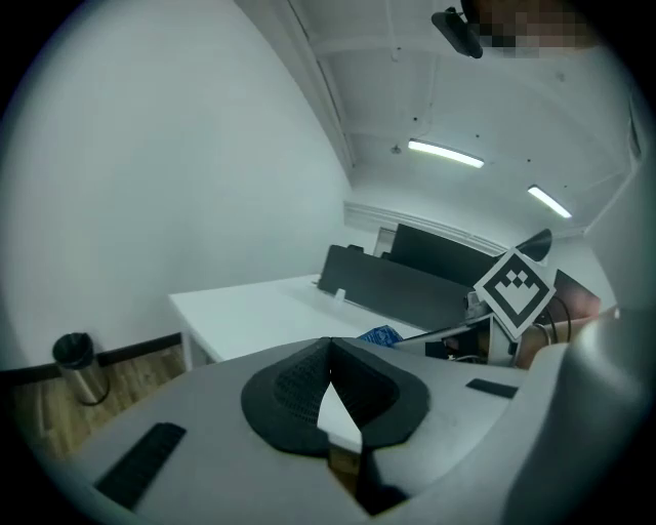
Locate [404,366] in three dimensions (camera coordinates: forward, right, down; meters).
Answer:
(0.063, 0.037, 0.052)

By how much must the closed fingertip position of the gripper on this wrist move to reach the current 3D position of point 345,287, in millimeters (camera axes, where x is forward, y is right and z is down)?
(615, 72, 75)

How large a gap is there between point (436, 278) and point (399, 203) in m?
3.155

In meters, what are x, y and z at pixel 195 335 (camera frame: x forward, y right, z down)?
(0.233, -0.267, 0.150)

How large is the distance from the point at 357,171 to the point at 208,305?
13.559 feet

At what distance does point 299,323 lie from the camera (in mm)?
421

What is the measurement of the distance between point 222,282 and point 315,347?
4.495 ft

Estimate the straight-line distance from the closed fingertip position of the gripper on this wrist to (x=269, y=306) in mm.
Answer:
416

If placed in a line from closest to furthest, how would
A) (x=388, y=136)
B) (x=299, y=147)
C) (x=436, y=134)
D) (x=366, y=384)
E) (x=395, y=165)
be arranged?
(x=366, y=384) → (x=299, y=147) → (x=436, y=134) → (x=388, y=136) → (x=395, y=165)

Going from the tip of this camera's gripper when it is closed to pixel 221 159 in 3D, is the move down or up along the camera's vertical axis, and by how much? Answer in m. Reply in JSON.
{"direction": "up", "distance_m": 0.755}

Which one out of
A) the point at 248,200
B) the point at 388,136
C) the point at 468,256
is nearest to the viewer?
the point at 468,256

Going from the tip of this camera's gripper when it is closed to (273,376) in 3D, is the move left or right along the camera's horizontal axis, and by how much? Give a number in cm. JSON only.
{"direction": "left", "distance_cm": 3.3}

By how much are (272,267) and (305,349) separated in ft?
5.675

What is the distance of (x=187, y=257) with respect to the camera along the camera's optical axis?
2.672 feet

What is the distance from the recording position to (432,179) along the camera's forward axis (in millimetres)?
2881

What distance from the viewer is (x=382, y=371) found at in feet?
0.199

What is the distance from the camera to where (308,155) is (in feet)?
5.576

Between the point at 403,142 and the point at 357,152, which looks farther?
the point at 357,152

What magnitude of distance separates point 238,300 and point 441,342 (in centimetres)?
49.2

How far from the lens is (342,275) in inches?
28.72

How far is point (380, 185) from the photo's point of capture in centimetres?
334.9

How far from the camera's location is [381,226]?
11.760ft

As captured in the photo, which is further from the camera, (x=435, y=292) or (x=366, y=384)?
(x=435, y=292)

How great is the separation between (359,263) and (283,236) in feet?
4.136

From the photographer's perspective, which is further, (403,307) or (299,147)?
(299,147)

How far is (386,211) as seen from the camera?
316.6 cm

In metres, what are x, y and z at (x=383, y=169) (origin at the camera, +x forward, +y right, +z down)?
(3.305, 1.321, -2.206)
